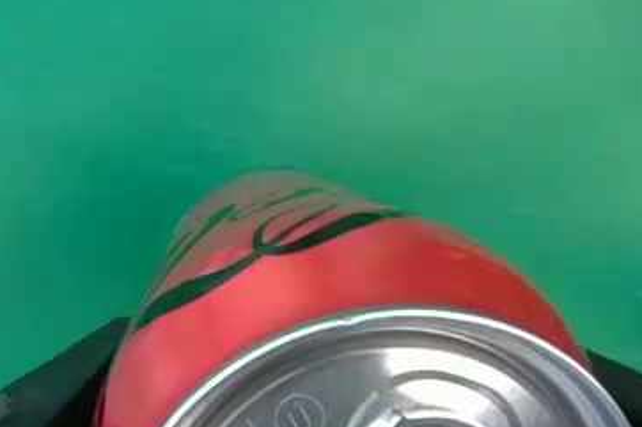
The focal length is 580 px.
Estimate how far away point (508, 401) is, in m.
0.06
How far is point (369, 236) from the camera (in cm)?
6.9
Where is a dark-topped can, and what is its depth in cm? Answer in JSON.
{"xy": [360, 420], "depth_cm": 6.1}
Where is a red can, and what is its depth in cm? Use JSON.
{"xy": [293, 254], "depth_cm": 6.8}
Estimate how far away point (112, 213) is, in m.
0.17
